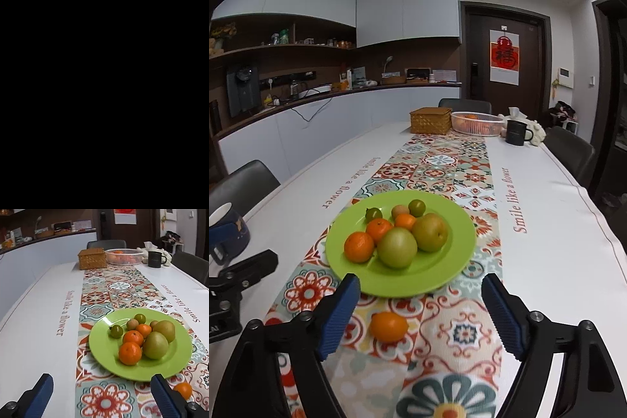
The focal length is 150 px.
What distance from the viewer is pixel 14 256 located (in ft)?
4.19

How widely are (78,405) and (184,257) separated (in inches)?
38.57

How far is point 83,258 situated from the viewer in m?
0.80

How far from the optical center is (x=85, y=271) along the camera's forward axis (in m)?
0.81

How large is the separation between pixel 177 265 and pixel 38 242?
1.62 meters

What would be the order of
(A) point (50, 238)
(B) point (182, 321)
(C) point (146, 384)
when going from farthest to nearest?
(A) point (50, 238) > (B) point (182, 321) > (C) point (146, 384)

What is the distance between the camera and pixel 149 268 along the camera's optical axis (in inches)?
32.19

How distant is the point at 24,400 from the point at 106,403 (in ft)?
0.52

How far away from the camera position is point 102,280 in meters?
0.66

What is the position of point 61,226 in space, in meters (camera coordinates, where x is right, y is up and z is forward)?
(-0.568, 1.218, 1.737)

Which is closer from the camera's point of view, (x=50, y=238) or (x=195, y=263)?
(x=195, y=263)

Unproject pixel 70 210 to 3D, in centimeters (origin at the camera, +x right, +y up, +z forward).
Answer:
(-44.8, 145.7, 168.0)

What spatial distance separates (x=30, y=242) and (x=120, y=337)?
1.89 m

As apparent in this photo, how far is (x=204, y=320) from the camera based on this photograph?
0.37 metres

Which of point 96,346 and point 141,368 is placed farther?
point 96,346

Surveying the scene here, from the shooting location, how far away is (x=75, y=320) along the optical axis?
0.40m

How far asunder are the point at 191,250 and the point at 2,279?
2.19m

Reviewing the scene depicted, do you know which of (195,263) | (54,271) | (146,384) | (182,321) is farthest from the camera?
(54,271)

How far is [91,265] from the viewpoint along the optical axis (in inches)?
32.56

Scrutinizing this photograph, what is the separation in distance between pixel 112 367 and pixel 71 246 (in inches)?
71.41

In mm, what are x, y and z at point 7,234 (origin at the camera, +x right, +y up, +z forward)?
(-1074, 965, 1262)

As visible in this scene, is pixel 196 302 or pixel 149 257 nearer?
pixel 196 302

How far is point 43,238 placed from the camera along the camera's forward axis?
64.48 inches
